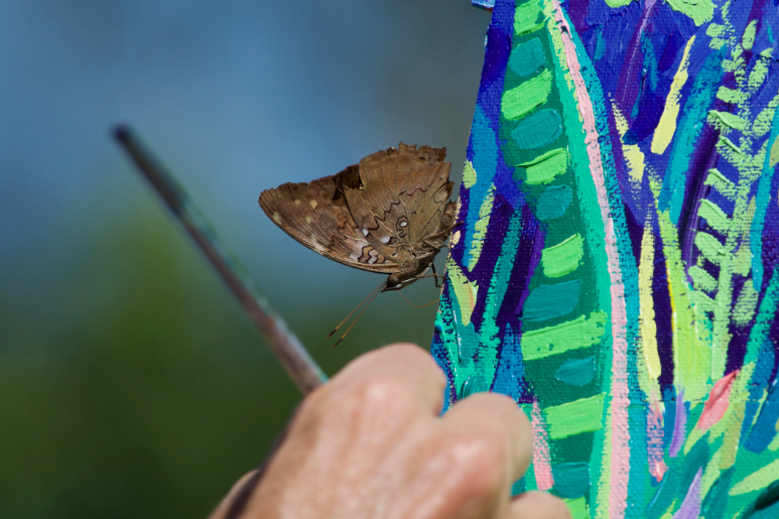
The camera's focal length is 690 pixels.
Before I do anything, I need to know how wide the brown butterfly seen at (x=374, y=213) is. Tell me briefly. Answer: I'd put it at 0.045 m.
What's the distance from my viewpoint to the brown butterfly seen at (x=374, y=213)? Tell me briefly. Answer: Its depth is about 0.167 m.
